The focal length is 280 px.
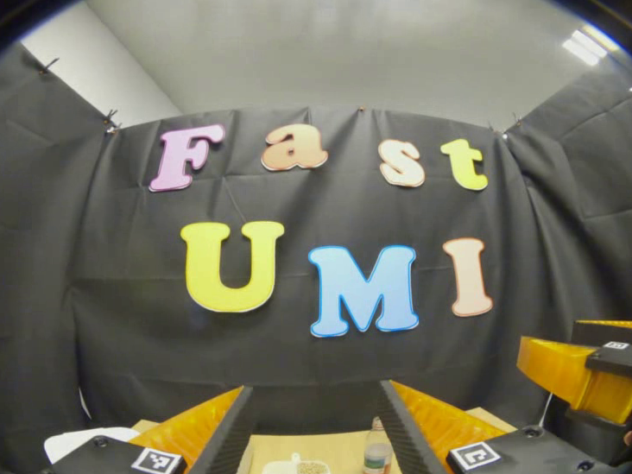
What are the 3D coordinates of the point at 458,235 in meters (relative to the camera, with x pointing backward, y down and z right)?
(-0.891, -0.019, 0.504)

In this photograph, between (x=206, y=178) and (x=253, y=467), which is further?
(x=206, y=178)

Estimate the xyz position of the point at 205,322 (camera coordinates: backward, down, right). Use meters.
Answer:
(-0.828, 0.318, -0.373)

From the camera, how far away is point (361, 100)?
7.000ft

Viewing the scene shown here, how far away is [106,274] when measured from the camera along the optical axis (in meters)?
0.829

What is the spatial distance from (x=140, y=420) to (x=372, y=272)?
1.098 m

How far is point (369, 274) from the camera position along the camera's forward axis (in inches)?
35.12

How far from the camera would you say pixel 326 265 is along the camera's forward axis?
2.946 feet

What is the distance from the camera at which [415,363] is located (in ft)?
2.525

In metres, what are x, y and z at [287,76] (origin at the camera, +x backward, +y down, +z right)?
(-1.968, -1.563, -0.228)

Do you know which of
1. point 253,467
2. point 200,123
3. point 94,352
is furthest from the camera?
point 200,123

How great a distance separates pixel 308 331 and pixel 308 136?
0.850 m

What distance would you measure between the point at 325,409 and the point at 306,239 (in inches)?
26.54

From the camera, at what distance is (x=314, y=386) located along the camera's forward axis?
78.4cm

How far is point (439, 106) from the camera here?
197.7 centimetres

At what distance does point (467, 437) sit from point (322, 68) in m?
2.422

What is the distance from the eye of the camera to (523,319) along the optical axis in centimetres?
64.2

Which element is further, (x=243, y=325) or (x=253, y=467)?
(x=243, y=325)

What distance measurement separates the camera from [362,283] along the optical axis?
879mm

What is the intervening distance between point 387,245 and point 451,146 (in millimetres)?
575

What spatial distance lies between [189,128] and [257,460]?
146.0cm

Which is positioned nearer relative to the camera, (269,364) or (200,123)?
(269,364)

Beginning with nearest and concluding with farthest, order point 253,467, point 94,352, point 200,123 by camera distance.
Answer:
point 253,467
point 94,352
point 200,123
